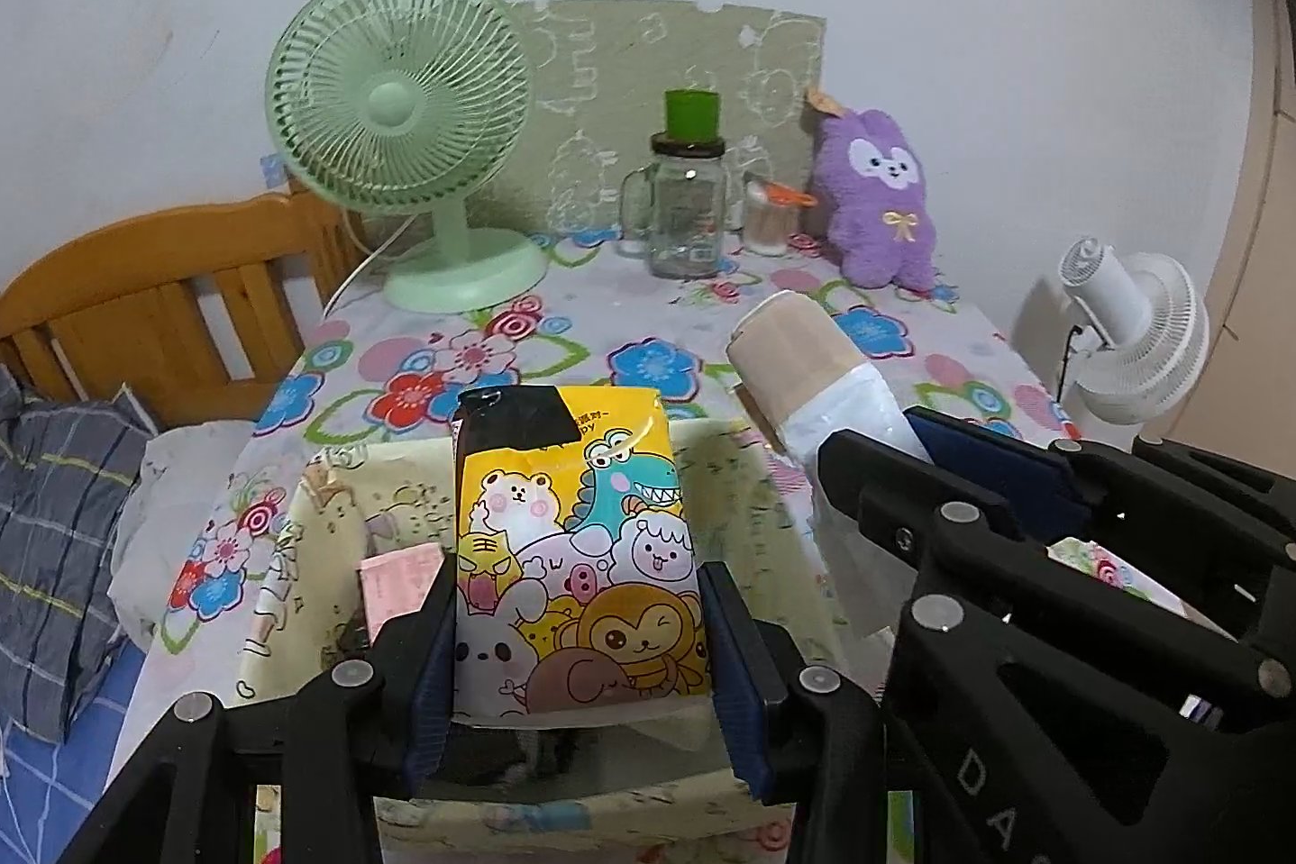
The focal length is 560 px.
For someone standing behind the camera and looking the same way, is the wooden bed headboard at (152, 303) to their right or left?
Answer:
Left.
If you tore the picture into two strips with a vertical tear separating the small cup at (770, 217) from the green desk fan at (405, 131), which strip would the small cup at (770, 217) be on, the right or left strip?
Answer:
Right.
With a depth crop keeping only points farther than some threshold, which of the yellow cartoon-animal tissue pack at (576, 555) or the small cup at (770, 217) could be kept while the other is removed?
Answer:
The small cup.
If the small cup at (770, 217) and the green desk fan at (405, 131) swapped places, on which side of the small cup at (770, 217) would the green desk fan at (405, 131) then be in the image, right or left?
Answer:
Right.
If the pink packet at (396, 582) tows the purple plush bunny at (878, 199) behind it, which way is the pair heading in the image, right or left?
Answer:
Left.
